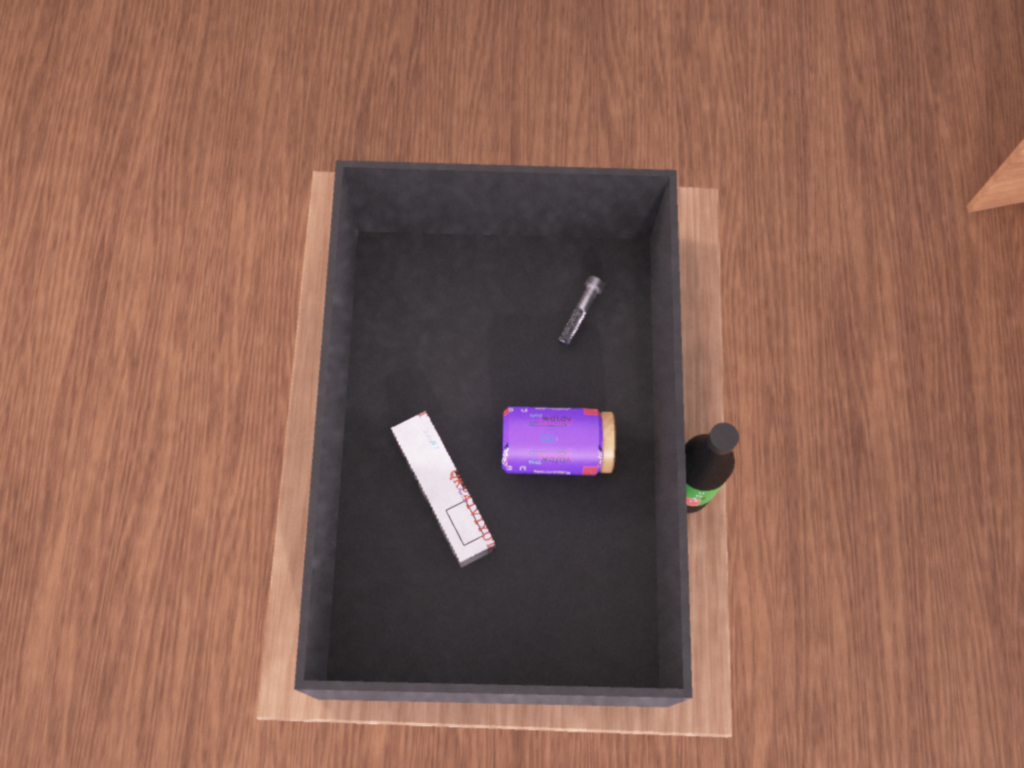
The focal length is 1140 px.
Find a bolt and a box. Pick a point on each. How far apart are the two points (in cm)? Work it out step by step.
Bolt: at (581, 309), depth ≈ 144.3 cm
Box: at (443, 489), depth ≈ 134.5 cm
Offset in the image plane ≈ 27.6 cm
Depth offset = 144.3 − 134.5 = 9.8 cm
Distance = √(offset in the image plane² + depth offset²) = √(27.6² + 9.8²) = 29.3 cm
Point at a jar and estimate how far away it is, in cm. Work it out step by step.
Position in the image: (558, 441)
Edges: (503, 439), (615, 442)
Span in pixels = √((615 − 503)² + (442 − 439)²) = 112 px
Real span ≈ 13.0 cm
Depth = focal length × real span / span in pixels = 1140 × 13.0 / 112 = 132.3 cm
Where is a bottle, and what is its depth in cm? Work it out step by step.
Position in the image: (709, 464)
Edges: (686, 467), (733, 467)
Span in pixels = 733 − 686 = 47 px
Real span ≈ 5.0 cm
Depth = focal length × real span / span in pixels = 1140 × 5.0 / 47 = 121.3 cm
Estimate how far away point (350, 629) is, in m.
1.327
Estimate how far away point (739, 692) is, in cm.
197.4
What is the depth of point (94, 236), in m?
2.226
